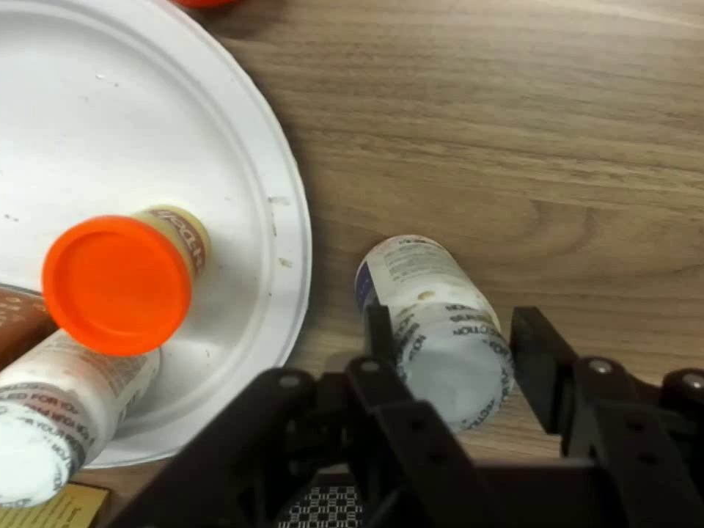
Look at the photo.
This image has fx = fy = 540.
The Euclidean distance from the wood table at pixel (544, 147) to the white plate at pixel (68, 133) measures 199mm.
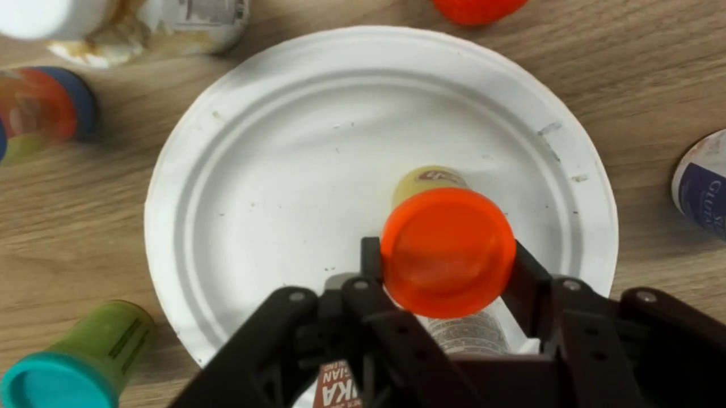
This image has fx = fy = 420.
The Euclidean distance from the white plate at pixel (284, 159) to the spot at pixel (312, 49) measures 55mm.
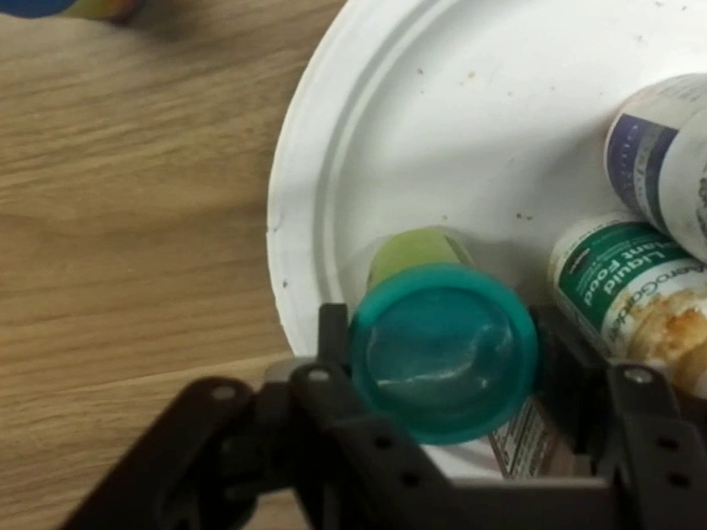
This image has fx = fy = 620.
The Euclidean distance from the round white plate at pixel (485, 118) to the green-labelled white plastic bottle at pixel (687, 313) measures 89mm.
